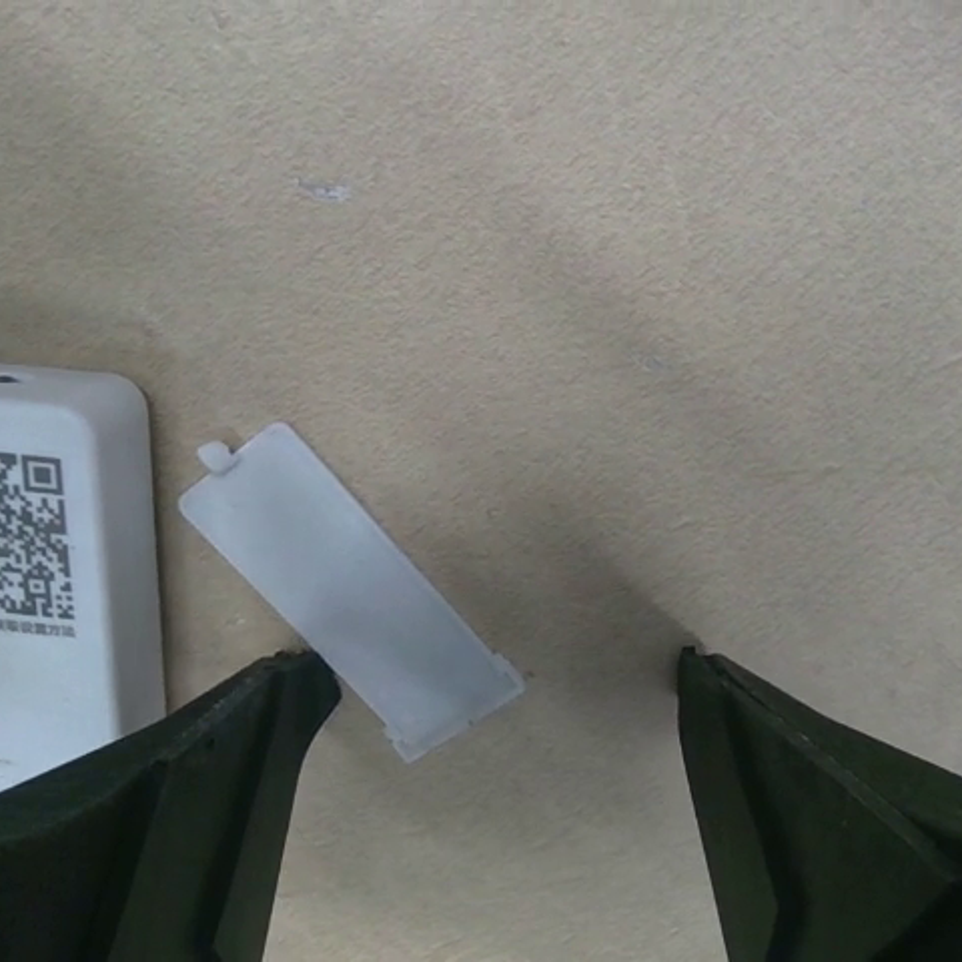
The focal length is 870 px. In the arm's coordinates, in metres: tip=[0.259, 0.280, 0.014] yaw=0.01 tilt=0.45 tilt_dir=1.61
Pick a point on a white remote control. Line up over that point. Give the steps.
White remote control: pixel (1, 451)
Spot straight below the gripper: (492, 637)
Gap right in the image: about -0.067 m
Gap up in the image: about 0.041 m
Image right, in the arm's axes = (cos(yaw), sin(yaw)) = (cos(0.01), sin(0.01)) = (1.000, 0.010)
Image up, in the arm's axes = (-sin(yaw), cos(yaw)) = (-0.010, 1.000)
Move = gap right * image right + gap up * image up = -0.067 * (1.000, 0.010) + 0.041 * (-0.010, 1.000) = (-0.067, 0.040) m
Target = tip + move = (0.259, 0.280) + (-0.067, 0.040) = (0.192, 0.320) m
Length of the move = sqrt((-0.067)^2 + 0.040^2) = 0.078 m
Lined up already (within 0.02 m)? 0.078 >= 0.02, so no
